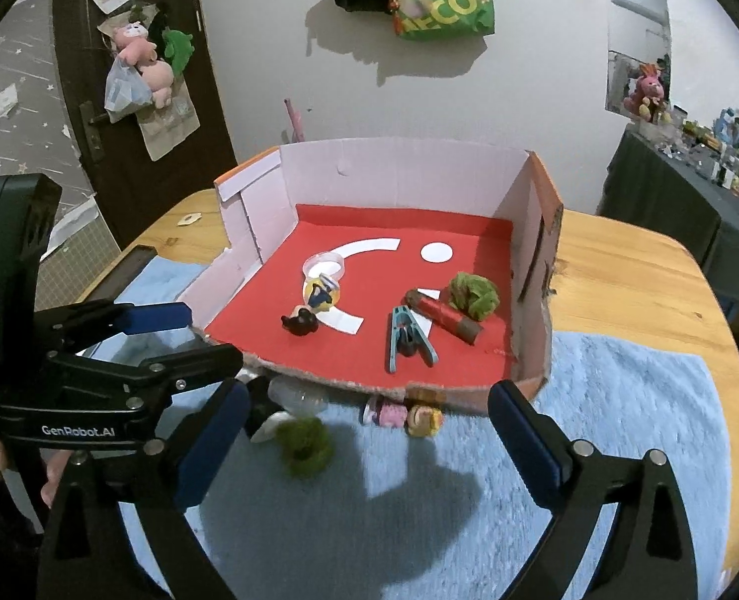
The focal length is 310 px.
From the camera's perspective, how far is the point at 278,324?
25.8 centimetres

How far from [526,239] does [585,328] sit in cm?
9.9

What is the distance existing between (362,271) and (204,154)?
1.489 m

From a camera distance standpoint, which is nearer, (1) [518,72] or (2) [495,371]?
(2) [495,371]

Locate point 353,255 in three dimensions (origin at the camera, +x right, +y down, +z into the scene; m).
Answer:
(-0.017, -0.047, 0.322)

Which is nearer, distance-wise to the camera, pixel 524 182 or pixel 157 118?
pixel 524 182

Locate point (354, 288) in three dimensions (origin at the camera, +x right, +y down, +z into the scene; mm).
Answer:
(-14, -11, 285)

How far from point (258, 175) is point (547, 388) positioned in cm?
33.2

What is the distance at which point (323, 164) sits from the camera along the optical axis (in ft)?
1.057

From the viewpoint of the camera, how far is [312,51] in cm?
96.1

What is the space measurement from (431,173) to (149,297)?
0.368 meters

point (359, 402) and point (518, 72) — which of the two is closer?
point (359, 402)

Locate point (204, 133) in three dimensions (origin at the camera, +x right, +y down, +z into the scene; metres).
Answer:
(-0.845, -0.855, 1.242)

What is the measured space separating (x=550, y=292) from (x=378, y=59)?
3.757ft

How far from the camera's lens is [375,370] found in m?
0.214

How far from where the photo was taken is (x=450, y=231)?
1.061ft

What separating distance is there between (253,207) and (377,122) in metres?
1.051

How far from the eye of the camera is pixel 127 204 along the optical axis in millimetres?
947

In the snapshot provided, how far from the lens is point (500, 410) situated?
9.8cm

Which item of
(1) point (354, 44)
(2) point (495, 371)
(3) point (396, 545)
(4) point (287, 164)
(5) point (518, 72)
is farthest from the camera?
(1) point (354, 44)

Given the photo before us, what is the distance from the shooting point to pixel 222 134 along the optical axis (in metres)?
1.359

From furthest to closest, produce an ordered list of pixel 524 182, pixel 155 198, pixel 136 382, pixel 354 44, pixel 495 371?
pixel 155 198, pixel 354 44, pixel 524 182, pixel 495 371, pixel 136 382

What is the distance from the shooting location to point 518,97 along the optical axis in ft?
2.749
